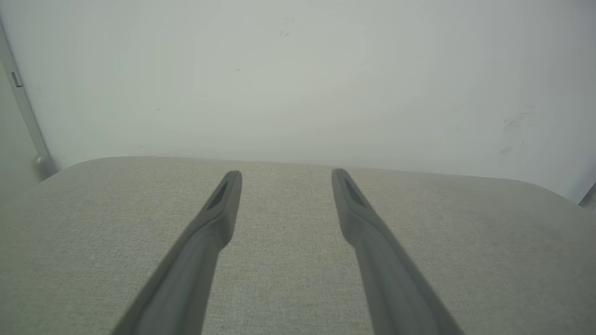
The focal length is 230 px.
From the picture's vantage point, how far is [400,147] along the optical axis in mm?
687

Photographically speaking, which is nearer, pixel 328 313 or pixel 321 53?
pixel 328 313

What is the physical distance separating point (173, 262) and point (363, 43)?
2.027 ft

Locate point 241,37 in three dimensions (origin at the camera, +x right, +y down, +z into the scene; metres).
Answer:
(-0.132, -0.287, 0.535)

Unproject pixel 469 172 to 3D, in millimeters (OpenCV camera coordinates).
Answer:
(568, 44, 748)

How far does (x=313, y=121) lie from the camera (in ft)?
2.074

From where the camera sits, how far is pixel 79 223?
0.890 ft

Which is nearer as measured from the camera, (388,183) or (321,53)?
(388,183)

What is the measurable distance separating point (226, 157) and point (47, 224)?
42.0cm

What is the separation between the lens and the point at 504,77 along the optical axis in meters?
0.621

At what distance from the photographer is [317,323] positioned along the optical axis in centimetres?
20.1

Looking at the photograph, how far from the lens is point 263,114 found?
617mm

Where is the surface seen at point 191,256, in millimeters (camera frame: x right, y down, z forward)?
(-32, 29, 69)

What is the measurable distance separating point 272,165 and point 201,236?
1.308 ft

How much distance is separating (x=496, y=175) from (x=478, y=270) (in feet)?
2.226

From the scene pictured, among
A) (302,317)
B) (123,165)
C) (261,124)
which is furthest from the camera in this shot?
(261,124)

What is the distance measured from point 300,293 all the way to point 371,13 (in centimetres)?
59.4

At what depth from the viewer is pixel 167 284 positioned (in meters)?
0.060

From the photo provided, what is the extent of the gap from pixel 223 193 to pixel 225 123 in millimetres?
563

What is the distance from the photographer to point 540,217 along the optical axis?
1.271ft

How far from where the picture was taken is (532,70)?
61.8 centimetres

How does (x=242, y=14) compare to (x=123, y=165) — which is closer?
(x=123, y=165)

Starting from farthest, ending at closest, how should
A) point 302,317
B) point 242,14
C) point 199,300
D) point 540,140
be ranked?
1. point 540,140
2. point 242,14
3. point 302,317
4. point 199,300
